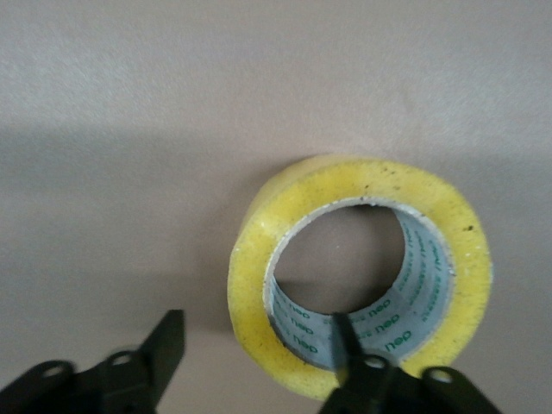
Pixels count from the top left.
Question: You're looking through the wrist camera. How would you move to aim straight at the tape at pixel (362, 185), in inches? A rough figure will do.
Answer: 2 to the right / 3 up

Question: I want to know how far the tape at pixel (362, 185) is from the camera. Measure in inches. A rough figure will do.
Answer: 5

